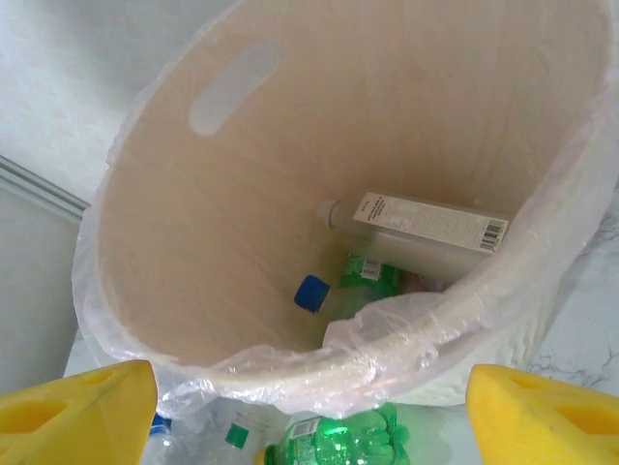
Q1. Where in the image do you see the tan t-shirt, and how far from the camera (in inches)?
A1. I can't see the tan t-shirt here.

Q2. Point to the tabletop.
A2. [440, 436]

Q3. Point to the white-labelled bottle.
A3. [416, 228]

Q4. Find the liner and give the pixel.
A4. [434, 310]

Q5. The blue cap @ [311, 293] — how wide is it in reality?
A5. About 1.1 inches.

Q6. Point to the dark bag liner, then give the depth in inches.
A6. I don't see the dark bag liner anywhere in the frame.

